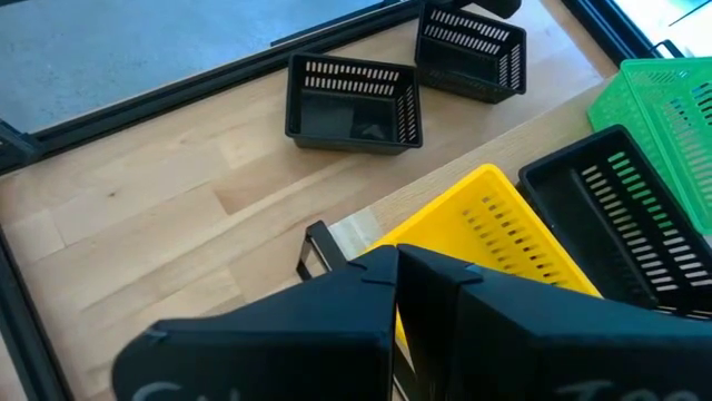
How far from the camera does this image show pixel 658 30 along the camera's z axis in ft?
2.045

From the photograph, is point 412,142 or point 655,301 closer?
point 655,301

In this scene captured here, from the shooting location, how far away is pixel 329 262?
0.768ft

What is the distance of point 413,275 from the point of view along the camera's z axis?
3.42 inches

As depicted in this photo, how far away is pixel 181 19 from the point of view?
1.418 metres

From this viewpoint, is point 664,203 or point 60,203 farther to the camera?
point 60,203

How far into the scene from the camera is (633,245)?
0.301 metres

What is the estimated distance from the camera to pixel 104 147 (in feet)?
1.287

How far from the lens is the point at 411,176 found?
457 mm

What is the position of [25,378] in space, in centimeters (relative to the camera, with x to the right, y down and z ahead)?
(-28.6, 14.8, 30.6)

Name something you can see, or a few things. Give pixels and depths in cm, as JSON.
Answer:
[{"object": "yellow basket", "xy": [502, 233], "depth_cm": 25.0}]

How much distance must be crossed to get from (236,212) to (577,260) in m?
0.338

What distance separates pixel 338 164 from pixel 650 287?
32.9 cm

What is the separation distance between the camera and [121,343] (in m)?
0.338

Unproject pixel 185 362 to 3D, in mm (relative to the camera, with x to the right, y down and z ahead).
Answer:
(-17, 15, 35)

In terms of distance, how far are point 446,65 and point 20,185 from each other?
0.538 metres

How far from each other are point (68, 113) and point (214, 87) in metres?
1.125

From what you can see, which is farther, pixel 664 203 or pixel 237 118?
pixel 237 118
